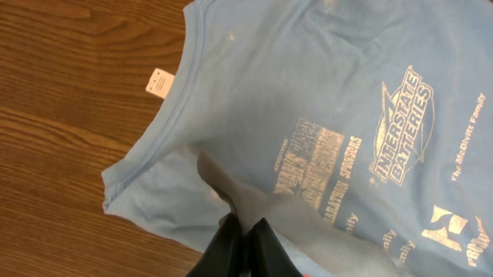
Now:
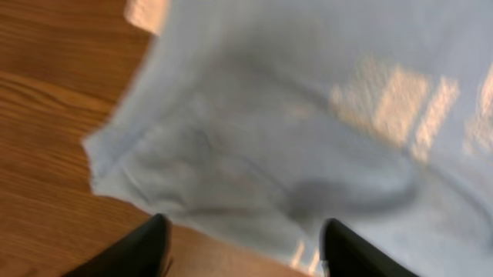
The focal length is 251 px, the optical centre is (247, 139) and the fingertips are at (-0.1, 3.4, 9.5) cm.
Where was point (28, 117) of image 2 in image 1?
[58, 152]
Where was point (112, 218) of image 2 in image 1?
[112, 236]
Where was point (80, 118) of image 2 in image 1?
[99, 153]
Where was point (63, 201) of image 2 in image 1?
[72, 220]
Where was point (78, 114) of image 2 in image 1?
[98, 150]
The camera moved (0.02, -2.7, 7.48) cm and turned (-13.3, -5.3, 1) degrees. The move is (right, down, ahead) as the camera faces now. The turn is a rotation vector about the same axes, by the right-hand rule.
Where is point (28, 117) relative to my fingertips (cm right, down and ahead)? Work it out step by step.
Match in image 1: (58, 152)
Lens distortion: small
With the camera's turn undone = (58, 152) rotated by (13.3, 5.3, -1) degrees = (90, 97)
Disparity in x = 90 - 28 = 62 px
Pixels from centre = 90 - 247 = -157 px
Depth = (focal length * move right - pixels from centre * move ahead) / disparity = (251 * 0.02 - (-157) * 7.48) / 62 = (5.02 - (-1174.36)) / 62 = 1179.38 / 62 = 19.0 cm
Right of the camera: about -16.8 cm
Down from the camera: about -1.7 cm
From the fingertips = (right, down, depth) - fingertips = (-16.8, -1.7, 19.0) - (-0.1, 3.4, 9.5) = (-16.7, -5.1, 9.5) cm
Between the fingers? no
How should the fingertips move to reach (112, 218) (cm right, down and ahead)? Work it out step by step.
Match in image 1: (112, 236)
Lens distortion: small
With the camera's turn undone = (112, 236) rotated by (13.3, 5.3, -1) degrees = (148, 173)
Disparity in y = 173 - 218 = -45 px
Pixels from centre = 173 - 139 = 34 px
Depth = (focal length * move down - pixels from centre * move ahead) / disparity = (251 * (-2.7) - 34 * 7.48) / (-45) = (-677.7 - 254.32) / (-45) = -932.02 / (-45) = 20.7 cm
Right of the camera: about -11.2 cm
Down from the camera: about 6.7 cm
From the fingertips = (right, down, depth) - fingertips = (-11.2, 6.7, 20.7) - (-0.1, 3.4, 9.5) = (-11.1, 3.3, 11.2) cm
Between the fingers? no
